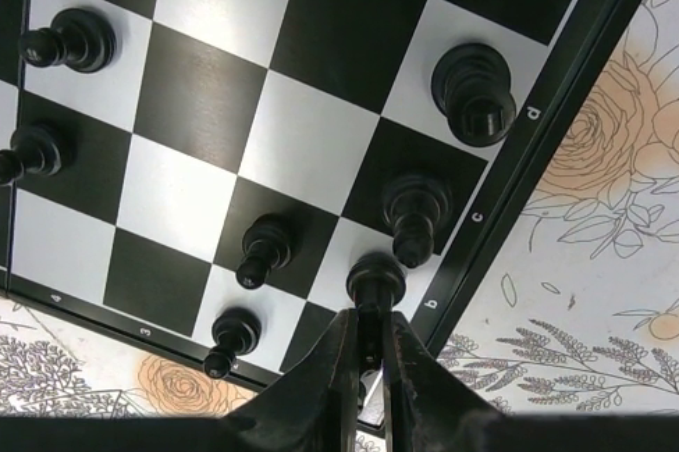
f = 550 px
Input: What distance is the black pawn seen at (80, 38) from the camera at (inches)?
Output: It's roughly 5.3 in from the lens.
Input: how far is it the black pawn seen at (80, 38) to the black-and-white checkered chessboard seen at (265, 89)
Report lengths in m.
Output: Estimated: 0.046 m.
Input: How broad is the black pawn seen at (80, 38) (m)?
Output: Best guess: 0.021 m.
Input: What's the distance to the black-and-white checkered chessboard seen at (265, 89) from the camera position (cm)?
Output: Depth: 14.4 cm.
